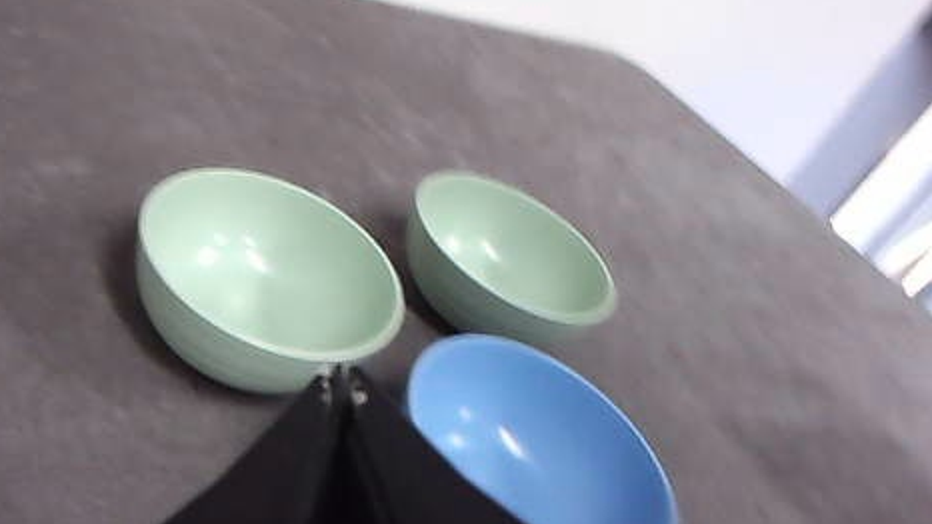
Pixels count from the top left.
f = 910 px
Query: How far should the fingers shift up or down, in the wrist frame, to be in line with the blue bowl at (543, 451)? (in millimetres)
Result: 208 down
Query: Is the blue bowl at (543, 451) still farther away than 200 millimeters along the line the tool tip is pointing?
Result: yes
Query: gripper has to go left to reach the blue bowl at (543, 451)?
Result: no
